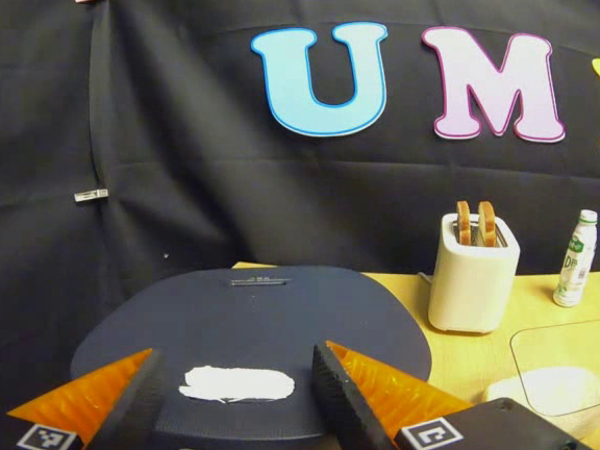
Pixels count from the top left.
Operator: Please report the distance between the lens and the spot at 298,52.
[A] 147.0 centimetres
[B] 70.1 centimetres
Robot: [B] 70.1 centimetres
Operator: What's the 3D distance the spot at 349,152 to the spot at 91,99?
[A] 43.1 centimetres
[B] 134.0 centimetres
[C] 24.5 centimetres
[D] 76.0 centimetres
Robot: [D] 76.0 centimetres
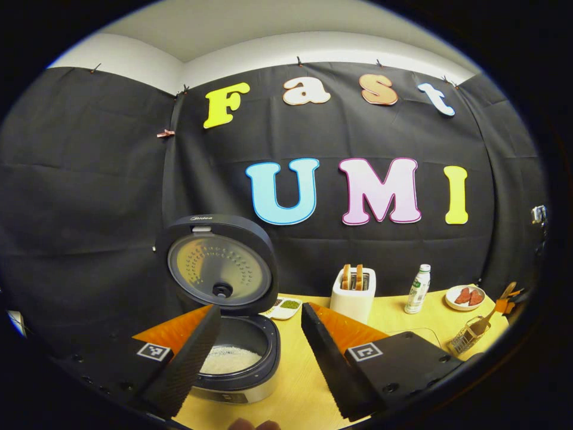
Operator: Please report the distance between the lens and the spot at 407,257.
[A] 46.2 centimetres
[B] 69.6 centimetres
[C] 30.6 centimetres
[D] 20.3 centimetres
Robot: [B] 69.6 centimetres
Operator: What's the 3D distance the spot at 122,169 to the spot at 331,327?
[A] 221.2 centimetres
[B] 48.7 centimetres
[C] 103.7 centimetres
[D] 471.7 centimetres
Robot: [C] 103.7 centimetres
